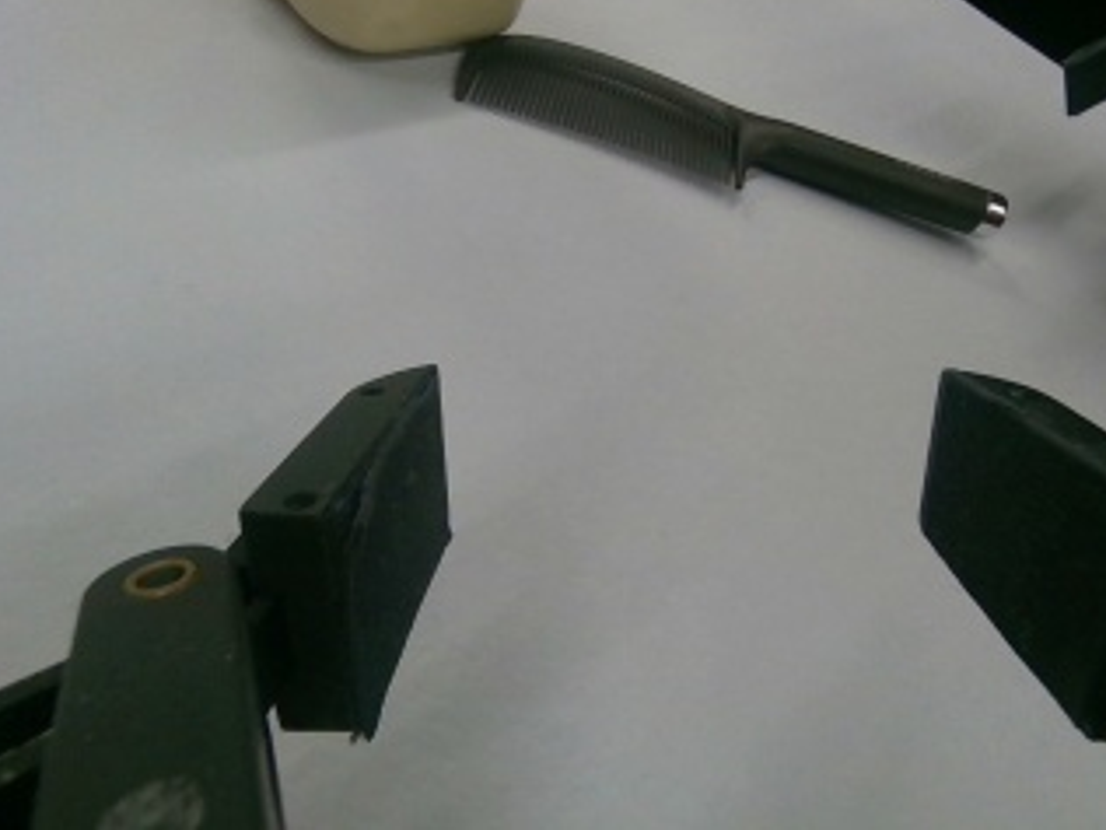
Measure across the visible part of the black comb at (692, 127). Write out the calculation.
True size ≈ 21.5 cm
Endpoints: (466, 56), (997, 224)
Size in pixels = sqrt((997 - 466)^2 + (224 - 56)^2) = 557 px
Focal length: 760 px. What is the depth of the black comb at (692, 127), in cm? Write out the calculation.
Distance = focal length * true size / size in pixels = 760 * 21.5 / 557 = 29.3 cm
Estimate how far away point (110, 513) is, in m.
0.143
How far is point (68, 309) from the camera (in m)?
0.164
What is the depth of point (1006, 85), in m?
0.445
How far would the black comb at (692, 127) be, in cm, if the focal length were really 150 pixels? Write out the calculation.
Distance = focal length * true size / size in pixels = 150 * 21.5 / 557 = 5.8 cm
